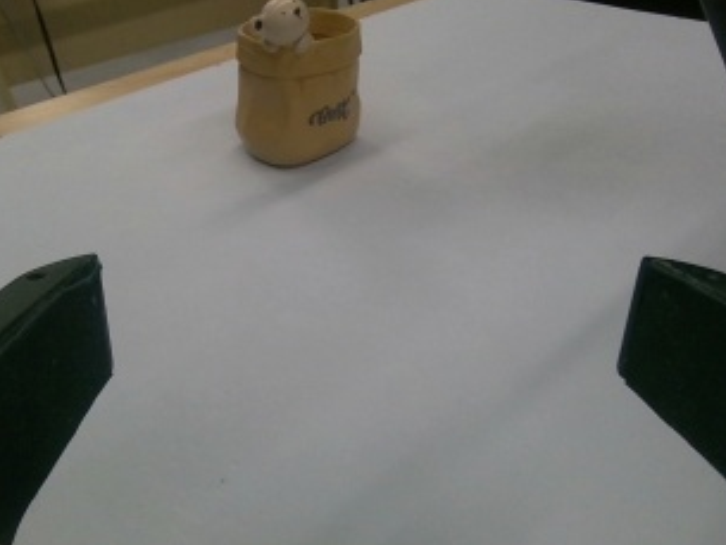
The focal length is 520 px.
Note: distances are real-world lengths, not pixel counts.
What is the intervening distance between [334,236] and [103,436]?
151 millimetres

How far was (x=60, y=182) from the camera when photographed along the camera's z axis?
322 mm

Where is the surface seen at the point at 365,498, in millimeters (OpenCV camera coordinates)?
(0, 77, 178)

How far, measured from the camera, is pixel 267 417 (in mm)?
200

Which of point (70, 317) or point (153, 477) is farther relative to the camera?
point (153, 477)

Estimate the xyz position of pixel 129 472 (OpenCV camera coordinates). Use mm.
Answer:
(-85, 73, 181)

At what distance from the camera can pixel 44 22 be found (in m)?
1.270

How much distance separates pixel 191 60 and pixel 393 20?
224mm

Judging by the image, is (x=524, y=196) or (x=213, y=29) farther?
(x=213, y=29)

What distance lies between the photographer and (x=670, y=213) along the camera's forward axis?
11.97 inches

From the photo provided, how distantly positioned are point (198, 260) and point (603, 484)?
204 mm

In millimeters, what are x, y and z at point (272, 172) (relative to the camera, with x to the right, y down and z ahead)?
(-60, -65, 332)

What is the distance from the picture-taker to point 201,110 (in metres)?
0.402

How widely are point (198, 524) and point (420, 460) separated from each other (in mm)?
80

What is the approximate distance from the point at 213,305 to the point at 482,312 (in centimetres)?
12.6

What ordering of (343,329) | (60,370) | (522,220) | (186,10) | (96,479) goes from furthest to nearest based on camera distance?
1. (186,10)
2. (522,220)
3. (343,329)
4. (96,479)
5. (60,370)

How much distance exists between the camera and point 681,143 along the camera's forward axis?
1.188 feet

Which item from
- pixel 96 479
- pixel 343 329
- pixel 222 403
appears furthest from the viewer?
pixel 343 329

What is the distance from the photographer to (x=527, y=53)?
0.484 metres

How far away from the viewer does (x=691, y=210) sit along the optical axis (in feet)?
1.006

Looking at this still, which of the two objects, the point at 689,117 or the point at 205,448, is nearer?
the point at 205,448

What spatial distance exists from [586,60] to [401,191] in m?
0.266

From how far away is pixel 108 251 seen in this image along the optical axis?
10.70 inches
